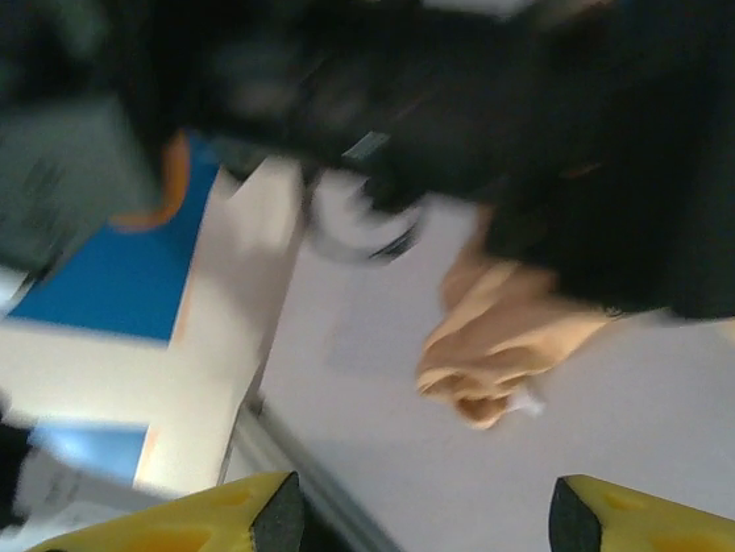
the tan-orange t-shirt near (514, 337) offset left or right of the jaws:
2.5 inches right
end effector advance needed to reach the tan-orange t-shirt near (514, 337):
9.9 inches
